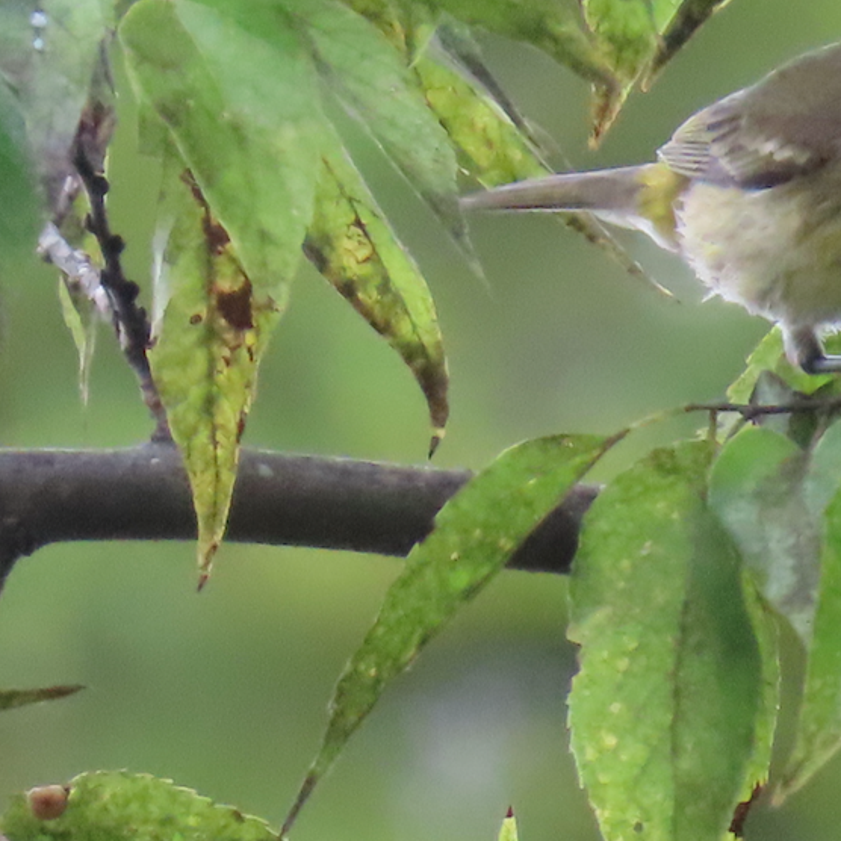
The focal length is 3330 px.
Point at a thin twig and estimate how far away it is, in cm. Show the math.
Position in the image: (120, 286)
Endpoints: (79, 144), (162, 439)
Size in pixels = sqrt((162 - 79)**2 + (439 - 144)**2) = 306 px
Real size ~ 5.6 cm
Depth = focal length * real size / size in pixels = 3330 * 5.6 / 306 = 60.9 cm
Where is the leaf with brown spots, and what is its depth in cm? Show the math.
Position in the image: (206, 353)
Endpoints: (188, 171), (203, 581)
Size in pixels = sqrt((203 - 188)**2 + (581 - 171)**2) = 410 px
Real size ~ 6.5 cm
Depth = focal length * real size / size in pixels = 3330 * 6.5 / 410 = 52.8 cm
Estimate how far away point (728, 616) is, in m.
0.519
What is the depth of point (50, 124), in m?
0.469
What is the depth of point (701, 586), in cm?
51.9
